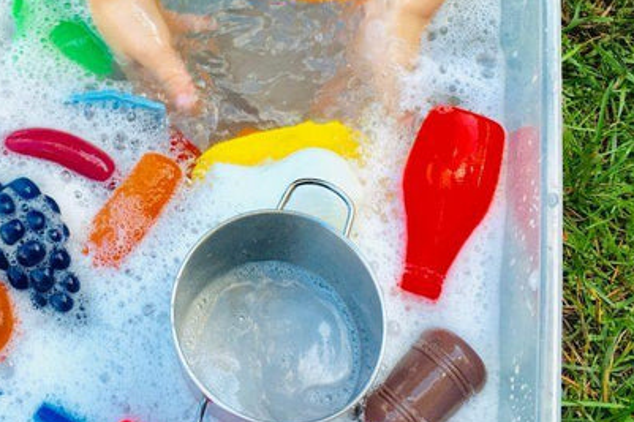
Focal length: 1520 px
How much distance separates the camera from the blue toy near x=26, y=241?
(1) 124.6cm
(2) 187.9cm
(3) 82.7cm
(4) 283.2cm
3
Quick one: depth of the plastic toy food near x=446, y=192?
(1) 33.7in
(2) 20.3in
1
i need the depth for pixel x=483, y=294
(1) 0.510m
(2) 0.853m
2
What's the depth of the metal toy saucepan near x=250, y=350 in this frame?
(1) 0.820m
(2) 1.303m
1
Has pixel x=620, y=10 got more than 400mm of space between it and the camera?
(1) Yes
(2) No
1
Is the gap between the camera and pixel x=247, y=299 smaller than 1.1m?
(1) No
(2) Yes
2
